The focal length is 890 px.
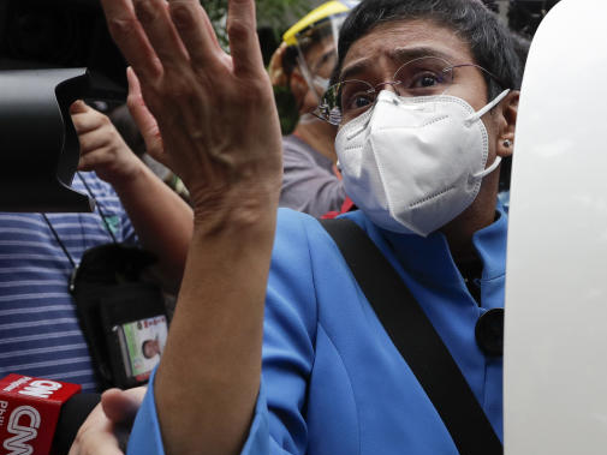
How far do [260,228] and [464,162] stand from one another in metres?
0.54

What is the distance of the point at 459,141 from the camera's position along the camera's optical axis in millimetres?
1403

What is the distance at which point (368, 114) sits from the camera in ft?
4.72

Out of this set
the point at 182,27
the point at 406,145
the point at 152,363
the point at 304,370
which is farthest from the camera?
the point at 152,363

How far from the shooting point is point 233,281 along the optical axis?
3.08 feet

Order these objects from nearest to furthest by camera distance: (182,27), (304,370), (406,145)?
(182,27), (304,370), (406,145)

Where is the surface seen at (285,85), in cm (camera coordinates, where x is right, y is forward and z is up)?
(-6, 329, 52)

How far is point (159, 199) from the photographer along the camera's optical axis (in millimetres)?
2102

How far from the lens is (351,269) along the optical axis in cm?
128

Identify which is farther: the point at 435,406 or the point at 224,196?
the point at 435,406

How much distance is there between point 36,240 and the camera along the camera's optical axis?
1.99m

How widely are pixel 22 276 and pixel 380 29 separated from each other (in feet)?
3.05

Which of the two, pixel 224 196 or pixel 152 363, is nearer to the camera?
pixel 224 196

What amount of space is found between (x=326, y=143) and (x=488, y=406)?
68.3 inches

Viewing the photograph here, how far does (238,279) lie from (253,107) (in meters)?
0.18

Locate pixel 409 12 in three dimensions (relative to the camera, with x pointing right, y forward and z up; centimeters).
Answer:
(18, 154, 37)

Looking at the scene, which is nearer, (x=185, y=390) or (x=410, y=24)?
(x=185, y=390)

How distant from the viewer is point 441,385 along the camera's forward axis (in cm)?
118

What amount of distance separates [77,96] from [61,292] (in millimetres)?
857

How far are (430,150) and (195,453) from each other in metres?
0.64

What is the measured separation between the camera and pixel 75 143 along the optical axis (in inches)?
49.1

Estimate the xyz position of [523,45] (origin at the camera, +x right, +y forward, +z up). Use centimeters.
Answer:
(50, 201, 42)

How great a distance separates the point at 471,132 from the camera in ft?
4.69
